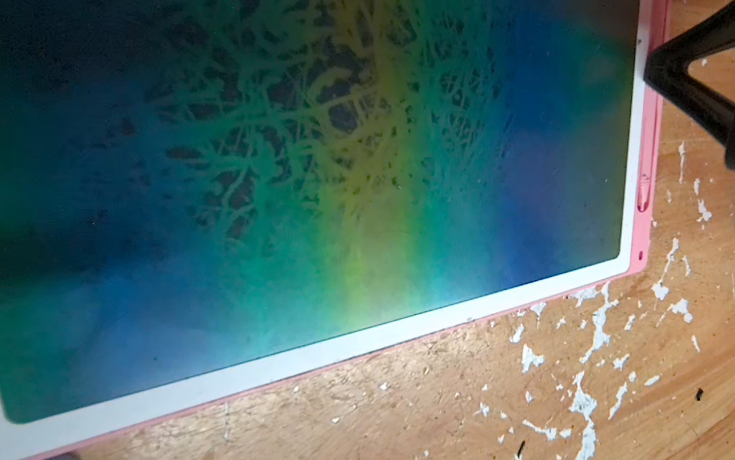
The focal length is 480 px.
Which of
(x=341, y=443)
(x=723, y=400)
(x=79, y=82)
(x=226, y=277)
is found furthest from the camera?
(x=723, y=400)

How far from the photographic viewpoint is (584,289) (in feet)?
0.744

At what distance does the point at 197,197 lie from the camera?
15.4 centimetres

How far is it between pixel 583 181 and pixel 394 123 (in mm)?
97

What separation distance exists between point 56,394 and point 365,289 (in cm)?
8.5

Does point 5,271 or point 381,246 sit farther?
point 381,246

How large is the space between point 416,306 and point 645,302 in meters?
0.154

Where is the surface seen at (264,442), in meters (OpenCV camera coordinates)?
(-0.033, 0.069, 0.179)

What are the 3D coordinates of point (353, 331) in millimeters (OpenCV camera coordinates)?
(-3, 34, 180)

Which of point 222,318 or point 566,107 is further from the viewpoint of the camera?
point 566,107

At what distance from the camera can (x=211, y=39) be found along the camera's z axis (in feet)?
0.486

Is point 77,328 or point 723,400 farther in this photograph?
point 723,400

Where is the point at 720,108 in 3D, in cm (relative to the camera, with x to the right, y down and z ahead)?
(15.1, -5.1, 17.9)

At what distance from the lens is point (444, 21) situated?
0.559 feet

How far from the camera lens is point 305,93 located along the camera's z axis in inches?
6.26

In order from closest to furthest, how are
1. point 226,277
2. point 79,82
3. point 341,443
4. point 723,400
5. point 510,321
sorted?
1. point 79,82
2. point 226,277
3. point 341,443
4. point 510,321
5. point 723,400

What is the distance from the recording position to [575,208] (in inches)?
8.23

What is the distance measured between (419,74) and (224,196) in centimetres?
7.2

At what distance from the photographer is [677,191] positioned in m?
0.241

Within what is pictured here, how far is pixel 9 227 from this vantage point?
0.142m

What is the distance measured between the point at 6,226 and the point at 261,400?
0.263 feet

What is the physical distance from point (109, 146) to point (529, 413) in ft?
0.644

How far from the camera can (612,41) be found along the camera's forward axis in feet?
0.654
